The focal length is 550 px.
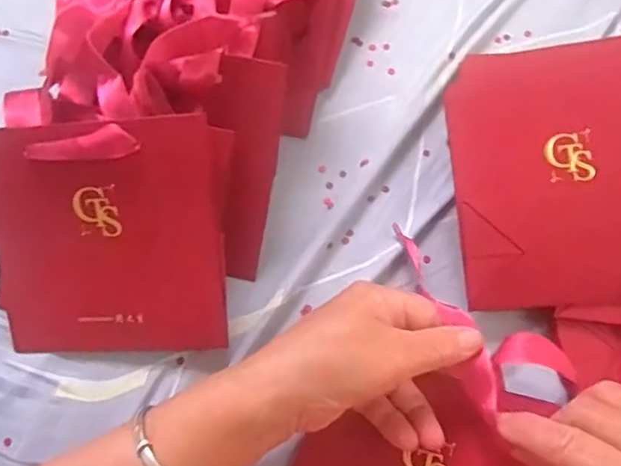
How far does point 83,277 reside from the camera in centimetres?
33.5

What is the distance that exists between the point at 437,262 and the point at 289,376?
155 millimetres

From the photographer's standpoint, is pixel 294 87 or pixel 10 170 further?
pixel 294 87

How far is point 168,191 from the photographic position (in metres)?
0.316

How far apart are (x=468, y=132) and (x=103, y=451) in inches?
10.96

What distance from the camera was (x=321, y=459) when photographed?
31.4 cm

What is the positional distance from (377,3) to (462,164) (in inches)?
7.64

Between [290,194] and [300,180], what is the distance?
14 millimetres

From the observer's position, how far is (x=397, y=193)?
0.394m

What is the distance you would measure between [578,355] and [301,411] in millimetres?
179

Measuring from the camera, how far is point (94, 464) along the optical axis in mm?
265

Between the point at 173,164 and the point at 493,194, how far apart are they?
191 millimetres

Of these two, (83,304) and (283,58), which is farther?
(283,58)

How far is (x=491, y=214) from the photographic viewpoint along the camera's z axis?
0.334 metres

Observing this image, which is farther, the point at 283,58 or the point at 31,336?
the point at 283,58

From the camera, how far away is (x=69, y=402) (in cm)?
34.1

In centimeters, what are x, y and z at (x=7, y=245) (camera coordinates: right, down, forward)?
(-18.8, 0.8, 34.2)

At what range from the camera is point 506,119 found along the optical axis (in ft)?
1.164

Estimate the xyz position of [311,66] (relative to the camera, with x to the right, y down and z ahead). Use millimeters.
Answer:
(1, -122, 413)

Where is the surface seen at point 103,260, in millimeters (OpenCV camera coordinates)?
(-124, 17, 331)

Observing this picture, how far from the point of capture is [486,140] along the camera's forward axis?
35.0 cm

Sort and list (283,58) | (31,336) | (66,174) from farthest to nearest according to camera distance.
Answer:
1. (283,58)
2. (31,336)
3. (66,174)

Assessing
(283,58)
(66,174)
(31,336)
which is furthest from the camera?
(283,58)
